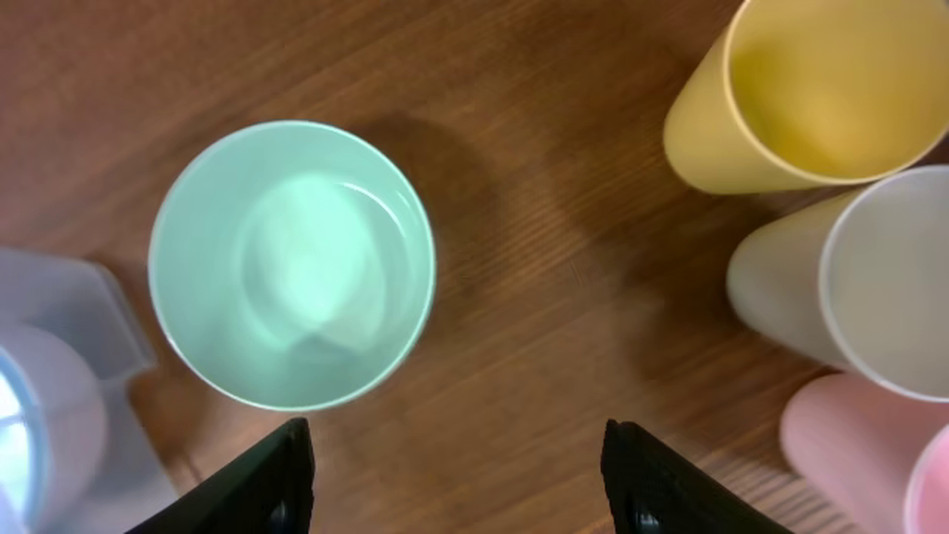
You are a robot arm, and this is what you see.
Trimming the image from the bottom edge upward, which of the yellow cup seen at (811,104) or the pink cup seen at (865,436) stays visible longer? The yellow cup.
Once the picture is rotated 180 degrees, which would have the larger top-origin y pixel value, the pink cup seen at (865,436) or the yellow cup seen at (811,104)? The yellow cup.
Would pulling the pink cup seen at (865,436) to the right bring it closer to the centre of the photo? No.
